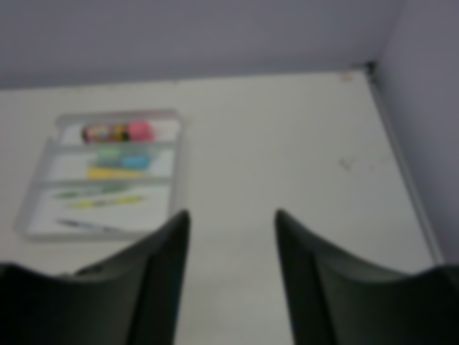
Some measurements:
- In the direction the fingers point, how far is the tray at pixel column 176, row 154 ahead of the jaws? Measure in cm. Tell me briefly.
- Roughly 29.8 cm.
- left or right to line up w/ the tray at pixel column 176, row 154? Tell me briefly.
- The tray at pixel column 176, row 154? left.
